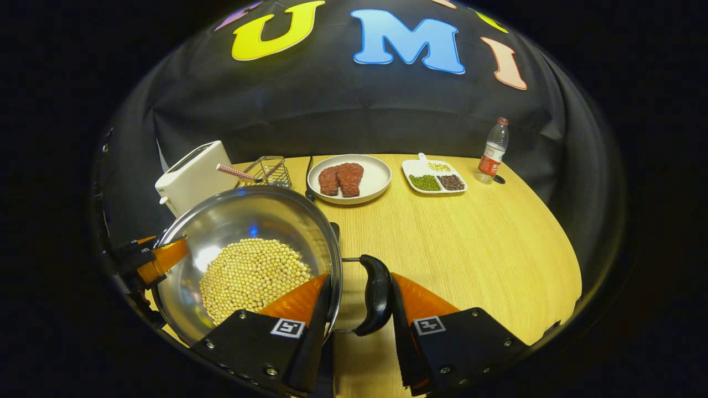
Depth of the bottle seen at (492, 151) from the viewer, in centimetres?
34.6 centimetres
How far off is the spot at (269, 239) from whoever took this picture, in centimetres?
21.3 centimetres
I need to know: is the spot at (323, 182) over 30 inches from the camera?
nope
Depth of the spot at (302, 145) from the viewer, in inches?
21.3 inches
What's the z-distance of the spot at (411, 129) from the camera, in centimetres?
47.9 centimetres
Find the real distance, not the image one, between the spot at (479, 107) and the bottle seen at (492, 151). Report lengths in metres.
0.199 metres
